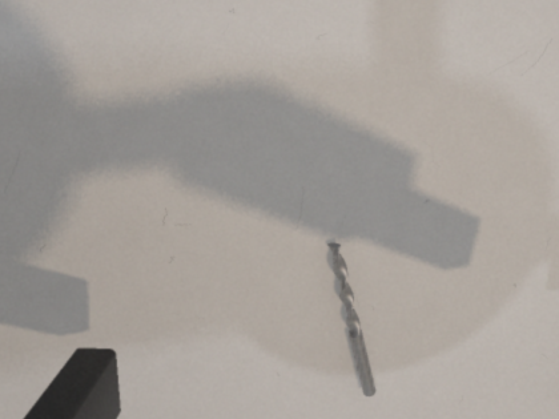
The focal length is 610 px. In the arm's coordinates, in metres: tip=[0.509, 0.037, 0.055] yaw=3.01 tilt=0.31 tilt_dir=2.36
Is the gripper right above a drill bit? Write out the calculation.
Drill bit: pixel (353, 323)
Where the gripper would land: (328, 284)
Offset right in the picture ≈ 0.007 m
Offset up in the picture ≈ -0.013 m
Picture right, in the arm's axes = (cos(yaw), sin(yaw)) = (cos(3.01), sin(3.01)) = (-0.991, 0.131)
Picture up, in the arm's axes = (-sin(yaw), cos(yaw)) = (-0.131, -0.991)
Move = offset right × picture right + offset up × picture up = 0.007 × (-0.991, 0.131) + (-0.013) × (-0.131, -0.991) = (-0.005, 0.014) m
Target = tip + move = (0.509, 0.037) + (-0.005, 0.014) = (0.504, 0.051) m
Length of the move = √((-0.005)² + 0.014²) = 0.015 m
Lined up (within 0.02 m)? 0.015 < 0.02, so yes
